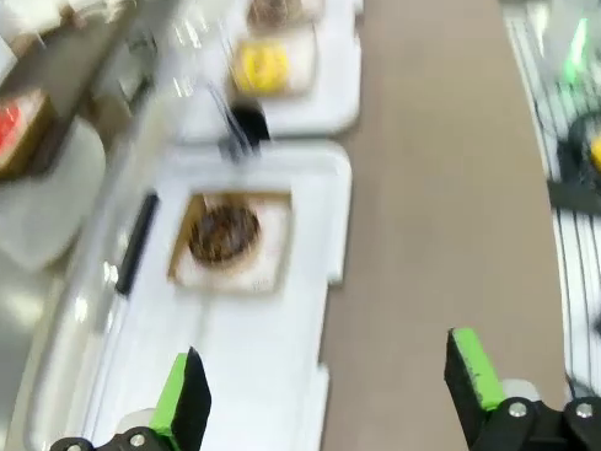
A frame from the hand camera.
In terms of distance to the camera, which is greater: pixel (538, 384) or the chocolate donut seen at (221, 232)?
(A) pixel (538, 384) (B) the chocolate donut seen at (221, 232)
(B) the chocolate donut seen at (221, 232)
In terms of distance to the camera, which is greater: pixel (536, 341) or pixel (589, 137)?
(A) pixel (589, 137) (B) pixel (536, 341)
(A) pixel (589, 137)
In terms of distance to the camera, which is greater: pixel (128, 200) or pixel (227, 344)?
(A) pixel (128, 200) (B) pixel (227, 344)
(B) pixel (227, 344)
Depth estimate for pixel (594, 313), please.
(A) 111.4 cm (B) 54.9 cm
(B) 54.9 cm
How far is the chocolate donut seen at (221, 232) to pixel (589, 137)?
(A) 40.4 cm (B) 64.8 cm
(B) 64.8 cm
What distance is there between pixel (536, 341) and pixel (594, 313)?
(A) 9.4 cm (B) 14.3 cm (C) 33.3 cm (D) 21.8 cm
(D) 21.8 cm
